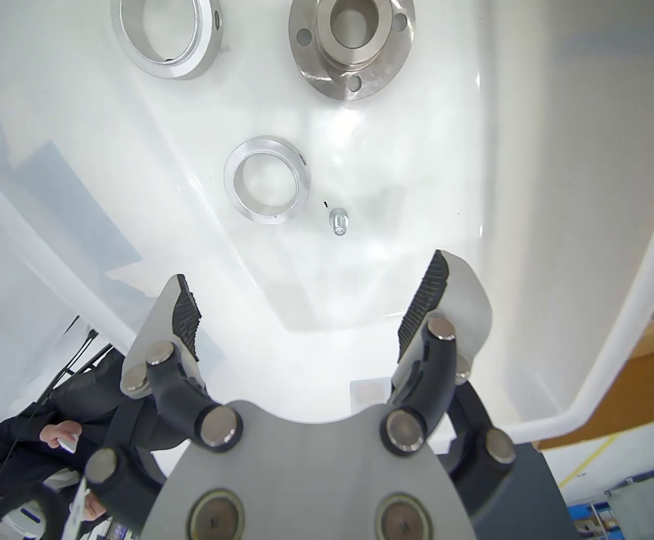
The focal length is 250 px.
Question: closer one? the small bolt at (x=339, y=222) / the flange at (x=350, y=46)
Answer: flange

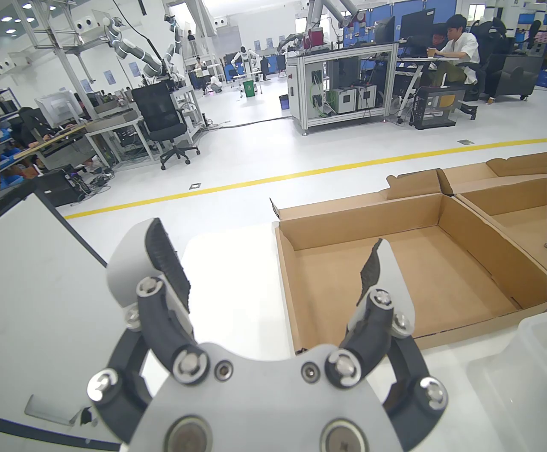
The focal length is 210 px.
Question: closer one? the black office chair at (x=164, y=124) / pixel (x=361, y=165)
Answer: pixel (x=361, y=165)

